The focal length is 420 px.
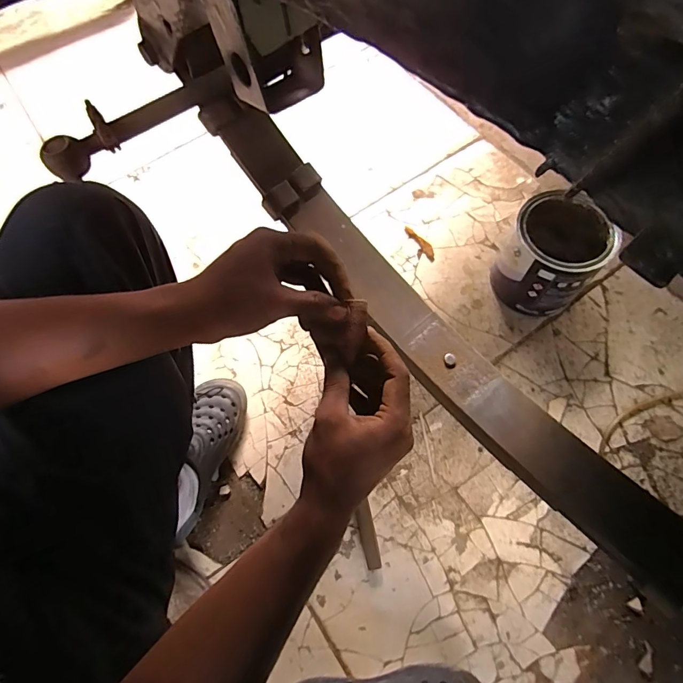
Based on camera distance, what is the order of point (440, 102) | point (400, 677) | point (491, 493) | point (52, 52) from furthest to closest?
point (52, 52) → point (440, 102) → point (491, 493) → point (400, 677)

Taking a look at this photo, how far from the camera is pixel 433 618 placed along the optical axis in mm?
573

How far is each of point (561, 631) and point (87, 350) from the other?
2.210ft

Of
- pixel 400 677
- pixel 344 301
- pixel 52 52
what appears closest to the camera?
pixel 344 301

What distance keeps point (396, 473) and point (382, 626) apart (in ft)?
0.667

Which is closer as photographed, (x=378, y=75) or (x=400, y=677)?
(x=400, y=677)

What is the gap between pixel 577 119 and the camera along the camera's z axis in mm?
162

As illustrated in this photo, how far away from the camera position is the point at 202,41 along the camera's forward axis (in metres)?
0.427

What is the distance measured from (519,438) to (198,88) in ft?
1.642

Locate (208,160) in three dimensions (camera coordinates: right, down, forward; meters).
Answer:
(-0.306, -0.417, 0.962)

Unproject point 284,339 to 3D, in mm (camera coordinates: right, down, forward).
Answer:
(-104, -4, 761)

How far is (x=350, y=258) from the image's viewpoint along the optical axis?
19.53 inches

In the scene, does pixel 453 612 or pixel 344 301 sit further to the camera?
pixel 453 612

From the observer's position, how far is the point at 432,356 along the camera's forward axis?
0.468m

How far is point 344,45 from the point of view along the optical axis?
990mm

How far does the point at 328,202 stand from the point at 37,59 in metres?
1.127

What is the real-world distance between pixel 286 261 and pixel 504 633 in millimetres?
585

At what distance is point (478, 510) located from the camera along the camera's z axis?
630mm

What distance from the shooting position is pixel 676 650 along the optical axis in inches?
21.81

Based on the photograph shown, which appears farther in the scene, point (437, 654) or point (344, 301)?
point (437, 654)

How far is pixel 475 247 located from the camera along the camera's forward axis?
802mm

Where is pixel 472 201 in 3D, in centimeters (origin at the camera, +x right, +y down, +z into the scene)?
(26.6, -28.4, 84.8)

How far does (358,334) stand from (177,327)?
0.140m
